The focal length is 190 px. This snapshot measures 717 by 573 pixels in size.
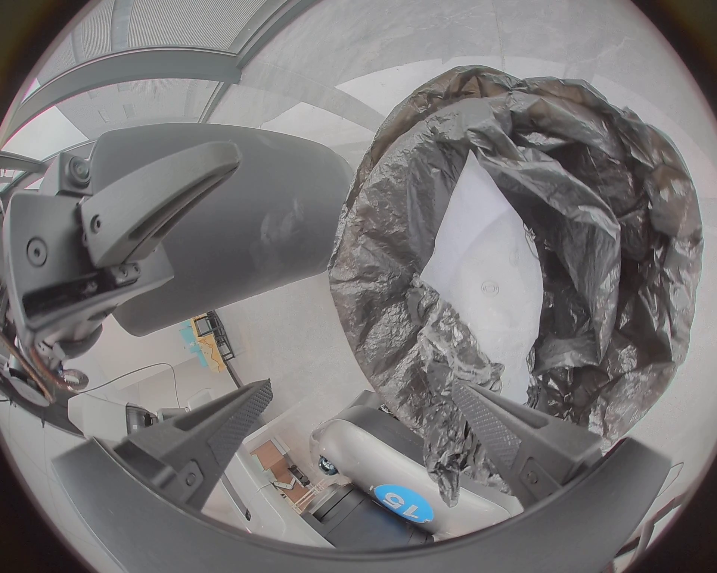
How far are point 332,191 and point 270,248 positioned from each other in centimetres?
14.6

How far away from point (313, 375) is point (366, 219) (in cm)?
87.0

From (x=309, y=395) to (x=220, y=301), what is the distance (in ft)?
2.94

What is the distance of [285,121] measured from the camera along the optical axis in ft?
1.55

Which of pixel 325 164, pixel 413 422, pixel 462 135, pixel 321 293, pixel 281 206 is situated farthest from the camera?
pixel 321 293

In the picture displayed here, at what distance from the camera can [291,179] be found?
0.25 metres

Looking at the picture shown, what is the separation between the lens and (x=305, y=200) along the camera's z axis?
275 mm

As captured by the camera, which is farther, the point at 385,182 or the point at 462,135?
the point at 385,182

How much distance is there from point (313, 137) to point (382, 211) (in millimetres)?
491

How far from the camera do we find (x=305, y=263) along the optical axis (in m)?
0.35

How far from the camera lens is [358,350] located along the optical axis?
0.507 ft

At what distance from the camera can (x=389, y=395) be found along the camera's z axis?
145 mm

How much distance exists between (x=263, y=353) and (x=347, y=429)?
121.4cm

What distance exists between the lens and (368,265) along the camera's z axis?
130 millimetres

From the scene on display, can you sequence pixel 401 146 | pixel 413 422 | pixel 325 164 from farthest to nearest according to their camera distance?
pixel 325 164
pixel 413 422
pixel 401 146

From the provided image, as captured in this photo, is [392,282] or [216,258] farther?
[216,258]

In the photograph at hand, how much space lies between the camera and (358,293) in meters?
0.14

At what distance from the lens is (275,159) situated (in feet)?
0.77

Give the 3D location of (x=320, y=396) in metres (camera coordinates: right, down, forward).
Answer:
(-0.174, 0.531, 0.854)

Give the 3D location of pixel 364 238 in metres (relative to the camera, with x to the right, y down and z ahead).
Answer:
(0.005, -0.031, 0.121)

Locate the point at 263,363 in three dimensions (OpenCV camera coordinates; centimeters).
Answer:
(-73.6, 60.6, 137.2)

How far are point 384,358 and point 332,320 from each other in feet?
1.54

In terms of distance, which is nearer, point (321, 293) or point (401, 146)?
point (401, 146)
